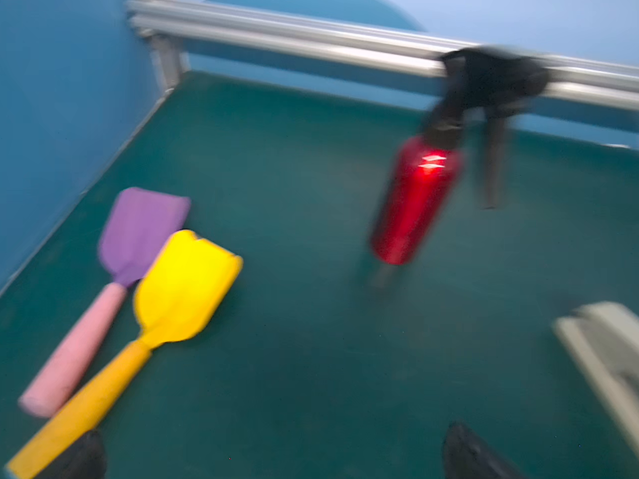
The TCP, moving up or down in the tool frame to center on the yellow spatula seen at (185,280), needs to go 62 mm down.
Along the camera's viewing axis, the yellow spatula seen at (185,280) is 279 mm out.
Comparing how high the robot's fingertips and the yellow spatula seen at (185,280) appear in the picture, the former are lower.
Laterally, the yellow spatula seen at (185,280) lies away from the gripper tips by 69 mm left.
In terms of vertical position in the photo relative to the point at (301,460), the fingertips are further up.
